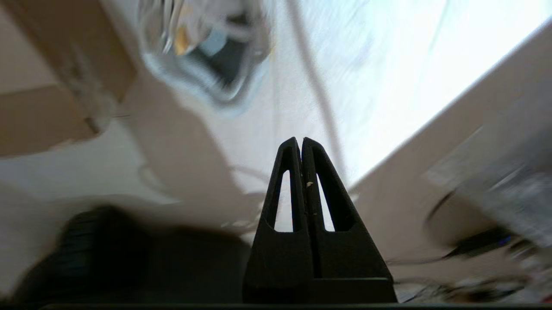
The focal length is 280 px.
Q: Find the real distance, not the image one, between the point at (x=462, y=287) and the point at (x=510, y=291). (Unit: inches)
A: 6.9 inches
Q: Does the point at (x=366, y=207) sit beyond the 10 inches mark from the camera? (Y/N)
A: Y
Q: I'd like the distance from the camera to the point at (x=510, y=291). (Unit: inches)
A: Around 36.8 inches.
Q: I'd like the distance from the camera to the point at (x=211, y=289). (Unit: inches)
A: The camera is 18.3 inches from the point at (x=211, y=289).
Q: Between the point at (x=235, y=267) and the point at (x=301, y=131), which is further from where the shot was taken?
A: The point at (x=235, y=267), it's more distant.
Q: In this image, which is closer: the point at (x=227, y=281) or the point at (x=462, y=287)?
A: The point at (x=227, y=281).
